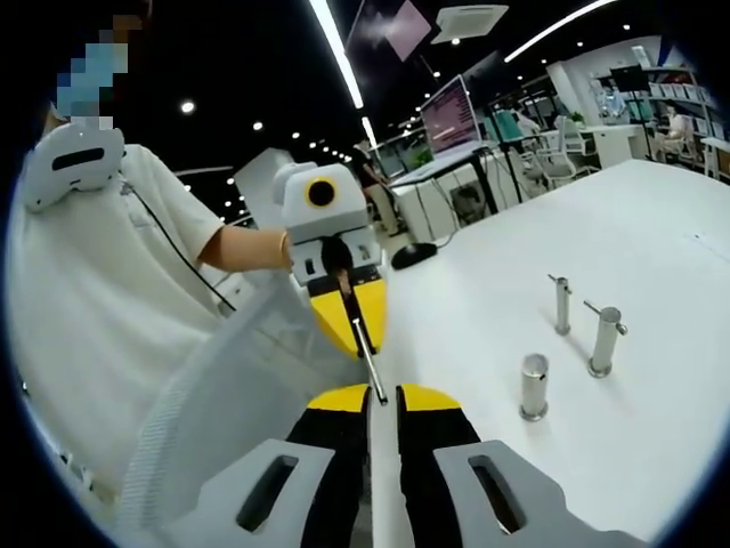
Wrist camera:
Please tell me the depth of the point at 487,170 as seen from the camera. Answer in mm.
It's 1800 millimetres away.

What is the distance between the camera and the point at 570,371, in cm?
Somewhere near 15.3 centimetres.

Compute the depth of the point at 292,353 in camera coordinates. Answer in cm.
Its depth is about 27.4 centimetres.

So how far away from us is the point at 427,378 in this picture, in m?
Roughly 0.242 metres from the viewpoint.

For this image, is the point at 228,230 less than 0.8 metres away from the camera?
Yes.

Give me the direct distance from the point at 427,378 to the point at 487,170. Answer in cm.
About 209.2 centimetres, straight-line.

